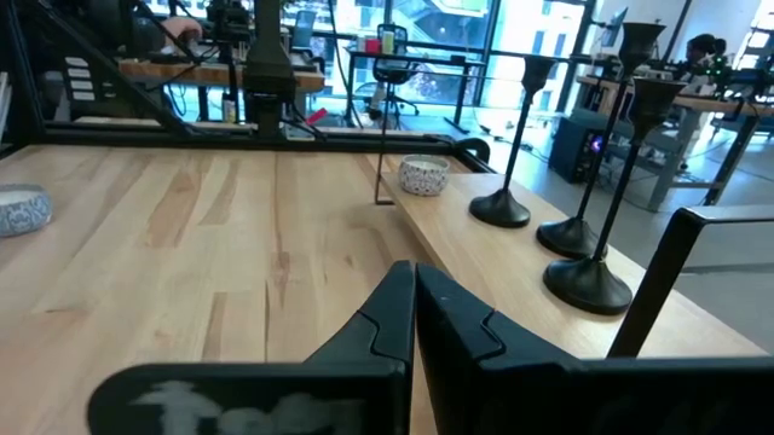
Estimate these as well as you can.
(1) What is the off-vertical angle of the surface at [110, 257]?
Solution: Roughly 90°.
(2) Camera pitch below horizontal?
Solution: Roughly 27°.
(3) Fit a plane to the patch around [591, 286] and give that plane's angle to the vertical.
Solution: Roughly 68°.
